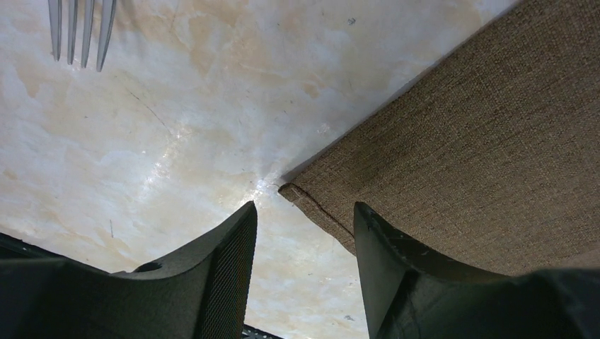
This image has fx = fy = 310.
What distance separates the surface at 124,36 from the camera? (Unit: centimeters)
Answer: approximately 11.2 cm
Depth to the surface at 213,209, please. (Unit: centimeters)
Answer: approximately 17.4 cm
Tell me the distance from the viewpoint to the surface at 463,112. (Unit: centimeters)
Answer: approximately 12.5 cm
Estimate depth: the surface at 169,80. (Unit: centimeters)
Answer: approximately 12.3 cm
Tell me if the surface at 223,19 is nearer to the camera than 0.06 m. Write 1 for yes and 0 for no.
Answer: 0
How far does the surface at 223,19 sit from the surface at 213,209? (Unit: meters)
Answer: approximately 0.104 m
